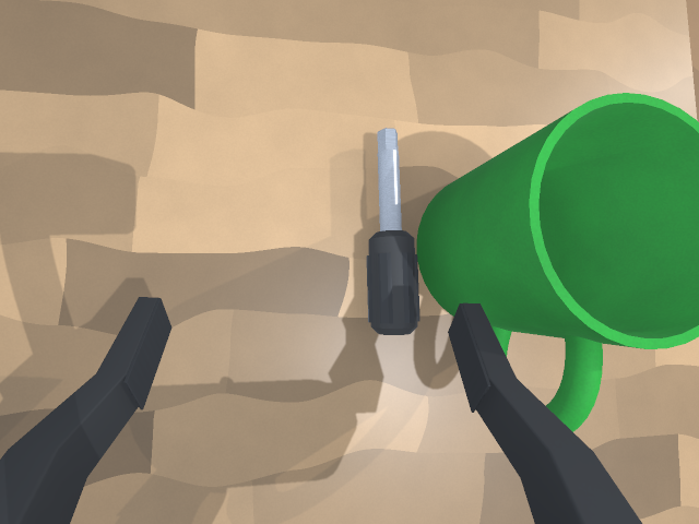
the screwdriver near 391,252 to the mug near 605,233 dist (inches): 3.7
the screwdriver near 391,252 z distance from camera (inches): 6.4
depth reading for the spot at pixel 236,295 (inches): 6.5
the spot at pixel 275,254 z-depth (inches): 6.7
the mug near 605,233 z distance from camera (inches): 6.8
